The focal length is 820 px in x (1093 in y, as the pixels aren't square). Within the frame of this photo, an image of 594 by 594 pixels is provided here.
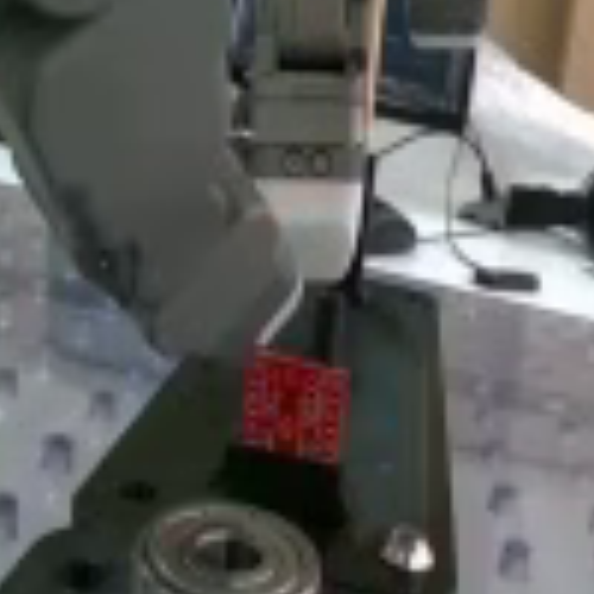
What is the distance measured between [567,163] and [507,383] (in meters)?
0.832

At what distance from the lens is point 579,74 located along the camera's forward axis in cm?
240.5

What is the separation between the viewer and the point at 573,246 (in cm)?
97.9

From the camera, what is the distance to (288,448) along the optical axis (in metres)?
0.161

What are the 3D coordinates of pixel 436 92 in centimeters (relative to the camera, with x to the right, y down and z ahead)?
(17.0, -18.8, 97.1)

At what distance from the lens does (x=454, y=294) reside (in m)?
0.361

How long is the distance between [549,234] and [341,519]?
916 mm

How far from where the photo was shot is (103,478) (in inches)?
6.21

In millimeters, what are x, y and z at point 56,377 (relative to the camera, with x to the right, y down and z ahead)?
(-60, 15, 217)

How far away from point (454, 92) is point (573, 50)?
162.7 cm

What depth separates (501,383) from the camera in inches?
10.59

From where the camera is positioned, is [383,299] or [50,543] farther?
[383,299]

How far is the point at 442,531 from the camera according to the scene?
0.157 m

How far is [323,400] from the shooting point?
15.7 centimetres

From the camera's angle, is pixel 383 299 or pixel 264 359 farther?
pixel 383 299

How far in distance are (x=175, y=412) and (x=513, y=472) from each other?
0.086 meters

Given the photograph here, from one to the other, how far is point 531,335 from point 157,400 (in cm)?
18.3

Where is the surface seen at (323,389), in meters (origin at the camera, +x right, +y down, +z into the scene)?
(0.005, 0.013, 0.156)

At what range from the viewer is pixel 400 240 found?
2.487ft

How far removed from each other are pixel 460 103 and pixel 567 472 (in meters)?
0.790
